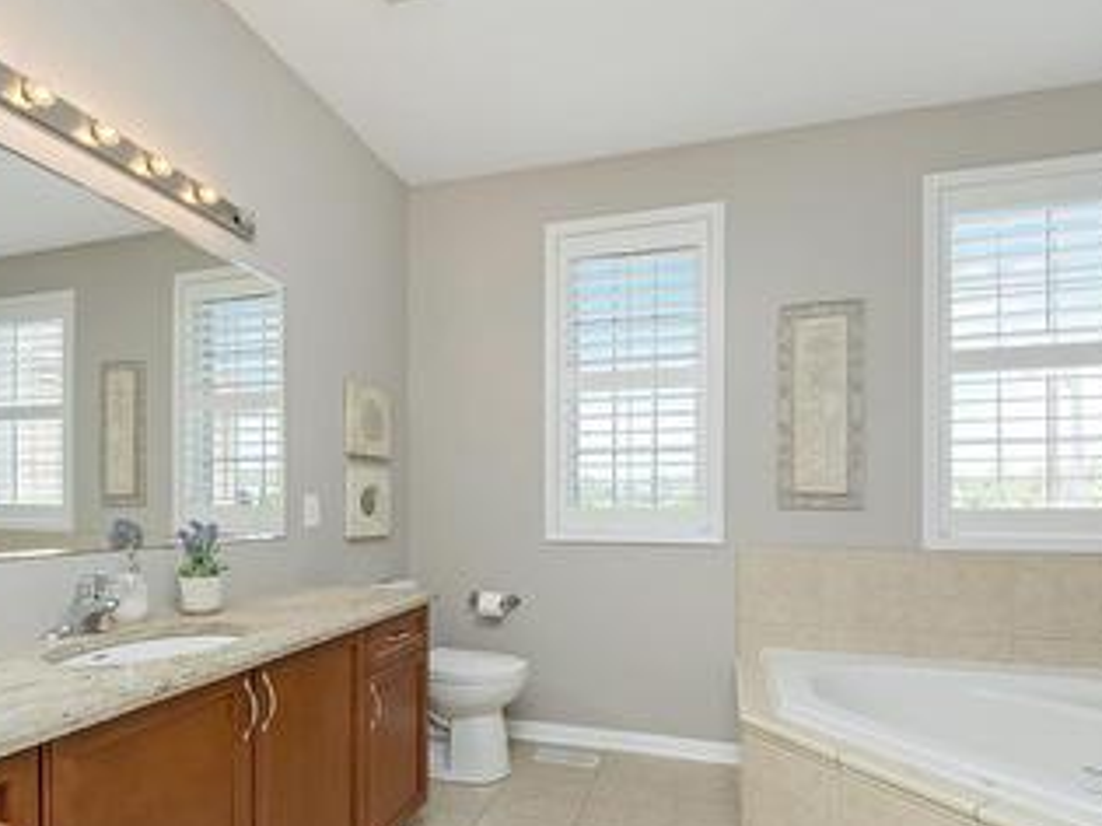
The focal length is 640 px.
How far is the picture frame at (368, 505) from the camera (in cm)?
274.2
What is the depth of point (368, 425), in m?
2.732
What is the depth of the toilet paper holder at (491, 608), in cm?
299.2
